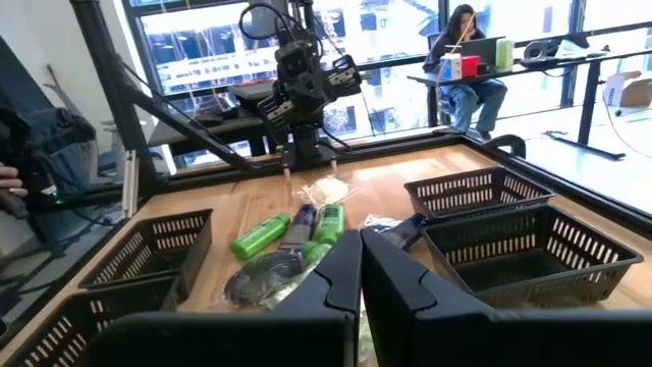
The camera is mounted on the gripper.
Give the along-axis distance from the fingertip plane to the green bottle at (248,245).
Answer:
29.0 cm
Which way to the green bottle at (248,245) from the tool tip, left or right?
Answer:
Left
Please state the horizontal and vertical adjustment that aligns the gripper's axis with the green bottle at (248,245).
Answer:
12.4 cm left / 17.7 cm down
